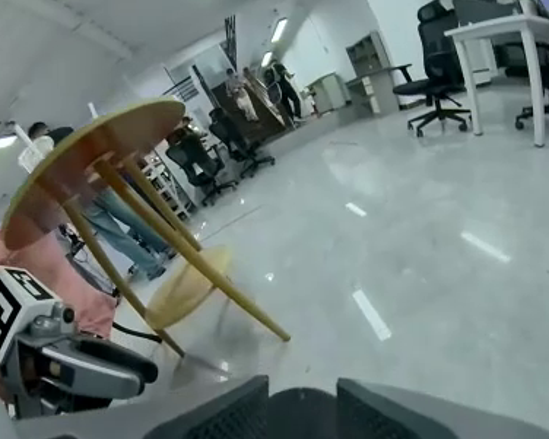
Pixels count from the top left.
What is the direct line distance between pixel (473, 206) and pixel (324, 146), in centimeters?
244.4 centimeters

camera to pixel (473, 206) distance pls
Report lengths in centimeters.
67.9 centimeters

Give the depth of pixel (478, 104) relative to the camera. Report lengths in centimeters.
113.0 centimeters

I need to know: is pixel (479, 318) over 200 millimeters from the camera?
yes

